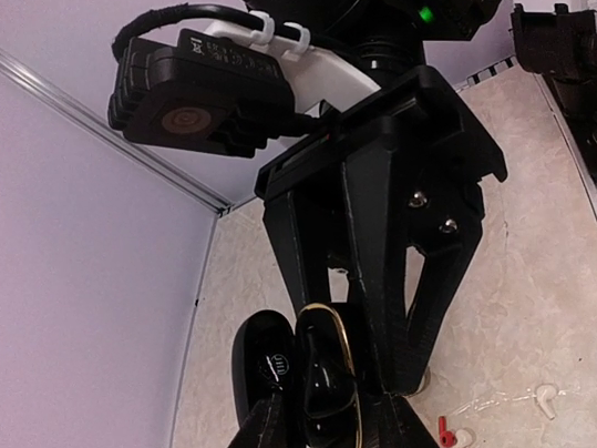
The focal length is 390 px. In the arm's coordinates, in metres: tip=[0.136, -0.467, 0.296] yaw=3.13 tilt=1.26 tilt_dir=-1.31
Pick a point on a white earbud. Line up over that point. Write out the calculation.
White earbud: pixel (544, 393)
Where the gripper would land: (353, 417)
Offset right in the picture ≈ 0.009 m
Offset up in the picture ≈ 0.042 m
Picture right, in the arm's axes = (cos(yaw), sin(yaw)) = (cos(3.13), sin(3.13)) = (-1.000, 0.012)
Picture up, in the arm's axes = (-sin(yaw), cos(yaw)) = (-0.012, -1.000)
Move = offset right * picture right + offset up * picture up = 0.009 * (-1.000, 0.012) + 0.042 * (-0.012, -1.000) = (-0.010, -0.042) m
Goal = tip + move = (0.136, -0.467) + (-0.010, -0.042) = (0.126, -0.509) m
Distance to move = sqrt((-0.010)^2 + (-0.042)^2) = 0.043 m
Lined up already (within 0.02 m)? 0.043 >= 0.02, so no
